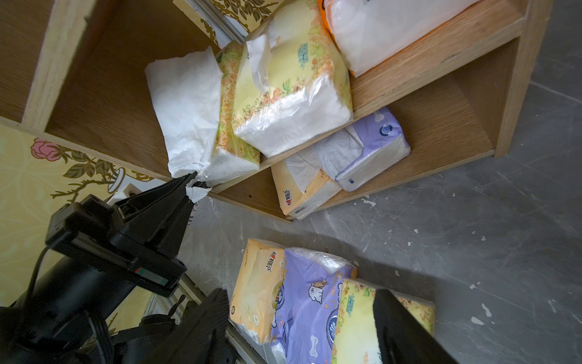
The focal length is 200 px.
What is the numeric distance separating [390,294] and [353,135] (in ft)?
0.66

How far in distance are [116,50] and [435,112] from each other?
1.285ft

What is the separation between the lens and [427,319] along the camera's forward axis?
0.625 ft

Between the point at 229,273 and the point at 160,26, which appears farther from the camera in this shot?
the point at 229,273

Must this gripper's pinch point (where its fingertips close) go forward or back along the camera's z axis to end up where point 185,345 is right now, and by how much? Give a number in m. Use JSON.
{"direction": "back", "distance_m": 0.030}

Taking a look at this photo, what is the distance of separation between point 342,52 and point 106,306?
264 millimetres

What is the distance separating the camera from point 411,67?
0.15 m

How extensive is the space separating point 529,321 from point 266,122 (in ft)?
0.94

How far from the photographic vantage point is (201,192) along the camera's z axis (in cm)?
21.6

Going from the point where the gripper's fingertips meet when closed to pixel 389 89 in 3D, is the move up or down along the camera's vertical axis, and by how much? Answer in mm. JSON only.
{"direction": "up", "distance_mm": 116}

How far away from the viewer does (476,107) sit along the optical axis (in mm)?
235

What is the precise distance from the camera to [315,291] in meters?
0.26

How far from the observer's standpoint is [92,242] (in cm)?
15.1

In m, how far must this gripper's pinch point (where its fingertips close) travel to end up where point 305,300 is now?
0.19

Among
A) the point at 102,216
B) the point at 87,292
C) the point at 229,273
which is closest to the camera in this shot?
the point at 87,292

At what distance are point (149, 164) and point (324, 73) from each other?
202mm

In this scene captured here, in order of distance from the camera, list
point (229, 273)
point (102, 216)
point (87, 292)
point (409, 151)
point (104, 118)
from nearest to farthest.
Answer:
point (87, 292), point (102, 216), point (104, 118), point (409, 151), point (229, 273)

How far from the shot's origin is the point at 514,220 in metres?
0.21

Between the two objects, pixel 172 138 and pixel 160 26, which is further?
pixel 160 26

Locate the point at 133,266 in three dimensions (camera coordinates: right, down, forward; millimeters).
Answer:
(-134, 64, 167)

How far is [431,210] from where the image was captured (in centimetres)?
26.0

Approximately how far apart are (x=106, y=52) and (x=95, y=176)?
0.42 m

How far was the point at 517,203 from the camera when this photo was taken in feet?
0.71

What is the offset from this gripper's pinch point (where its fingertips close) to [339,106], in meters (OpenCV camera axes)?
(0.031, -0.104, 0.057)

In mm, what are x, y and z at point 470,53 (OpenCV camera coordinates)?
(109, -76, 128)

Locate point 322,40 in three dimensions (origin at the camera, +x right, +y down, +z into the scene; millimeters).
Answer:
(18, -94, 145)

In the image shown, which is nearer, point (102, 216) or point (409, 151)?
point (102, 216)
